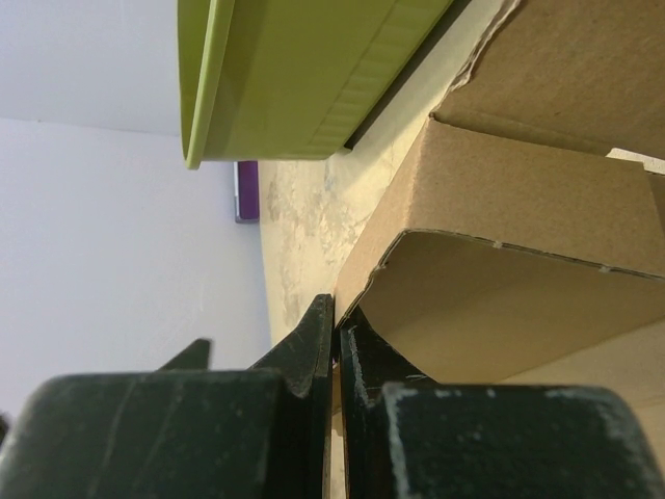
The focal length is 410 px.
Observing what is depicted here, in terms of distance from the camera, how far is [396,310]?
0.152 metres

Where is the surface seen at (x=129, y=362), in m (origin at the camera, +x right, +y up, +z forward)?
(-0.372, -0.187, 0.714)

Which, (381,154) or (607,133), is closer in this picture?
(607,133)

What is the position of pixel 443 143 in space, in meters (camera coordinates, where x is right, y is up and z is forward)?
(0.024, 0.026, 0.096)

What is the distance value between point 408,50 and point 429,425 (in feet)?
1.043

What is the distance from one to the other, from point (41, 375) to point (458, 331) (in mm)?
728

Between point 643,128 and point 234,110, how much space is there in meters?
0.281

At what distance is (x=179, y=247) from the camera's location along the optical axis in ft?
2.565

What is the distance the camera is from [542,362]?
21.1cm

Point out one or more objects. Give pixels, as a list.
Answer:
- cardboard (509, 260)

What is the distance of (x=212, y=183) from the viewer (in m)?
0.840

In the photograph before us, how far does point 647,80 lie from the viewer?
0.292 ft

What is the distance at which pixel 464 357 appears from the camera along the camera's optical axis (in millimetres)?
198

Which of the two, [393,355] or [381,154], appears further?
[381,154]

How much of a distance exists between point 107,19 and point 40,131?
0.307 metres

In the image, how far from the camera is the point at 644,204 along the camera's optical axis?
0.096 meters

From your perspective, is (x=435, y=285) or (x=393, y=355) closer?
(x=393, y=355)

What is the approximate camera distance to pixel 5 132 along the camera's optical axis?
712 millimetres
